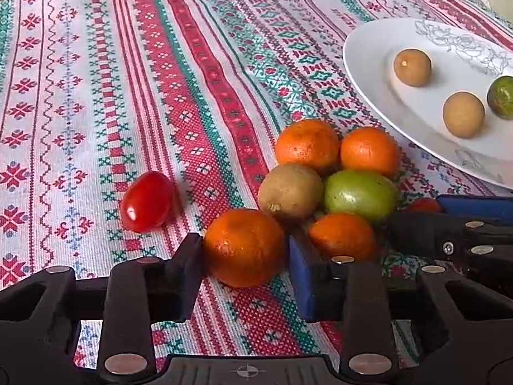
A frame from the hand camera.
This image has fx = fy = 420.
Question: Sweeping a sheet leftward across the whole view, which ends up covered last: the tan round fruit at 464,110 or the green fruit at 364,194?
A. the tan round fruit
B. the green fruit
Answer: B. the green fruit

Question: Reading this image like a line of English text, which would you reach first, the tan round fruit at 464,110 or the cherry tomato at 144,209?
A. the cherry tomato
B. the tan round fruit
Answer: A. the cherry tomato

Question: Which direction, left or right from the camera's perspective, does the green fruit at 364,194 travel if someone pushes it directly away from the cherry tomato at 144,209?
A. left
B. right
Answer: B. right

Question: Would tapping the patterned cloth at 60,93 from the right move it closer to the middle of the image?
A. no
B. yes
Answer: A. no

